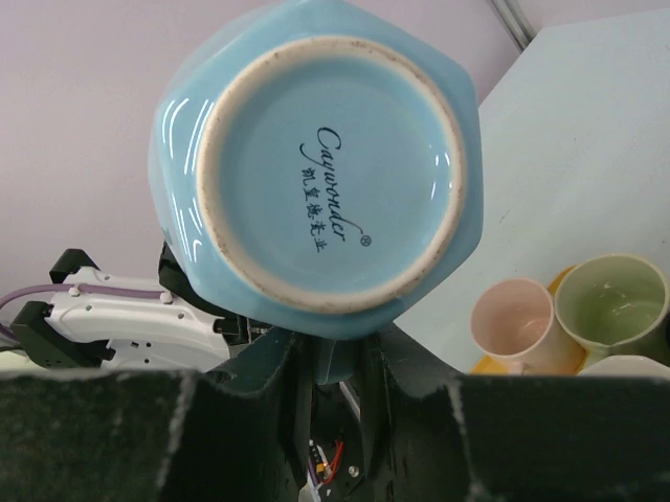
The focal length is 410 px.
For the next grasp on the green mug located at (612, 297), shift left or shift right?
right
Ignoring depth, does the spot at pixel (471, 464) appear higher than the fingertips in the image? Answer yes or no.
no
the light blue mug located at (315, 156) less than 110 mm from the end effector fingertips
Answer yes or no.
yes
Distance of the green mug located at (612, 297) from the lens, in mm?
394
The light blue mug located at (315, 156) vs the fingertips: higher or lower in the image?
higher
